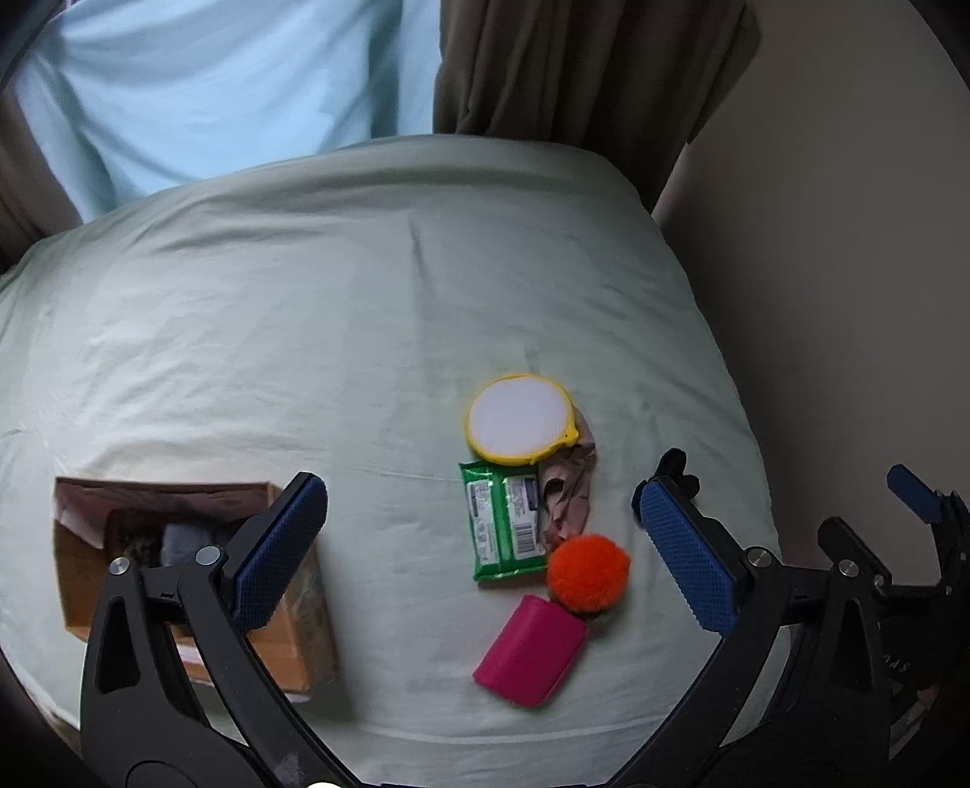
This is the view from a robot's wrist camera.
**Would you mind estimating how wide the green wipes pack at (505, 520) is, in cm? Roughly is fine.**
Around 6 centimeters across.

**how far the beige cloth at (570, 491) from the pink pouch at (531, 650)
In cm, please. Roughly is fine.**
They're about 15 centimeters apart.

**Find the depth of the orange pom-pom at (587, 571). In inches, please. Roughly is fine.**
About 10 inches.

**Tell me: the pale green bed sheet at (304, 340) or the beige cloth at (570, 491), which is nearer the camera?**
The beige cloth, by the look of it.

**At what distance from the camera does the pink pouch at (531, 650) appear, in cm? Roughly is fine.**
The depth is 24 centimeters.

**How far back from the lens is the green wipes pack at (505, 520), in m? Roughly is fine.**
Close to 0.31 meters.

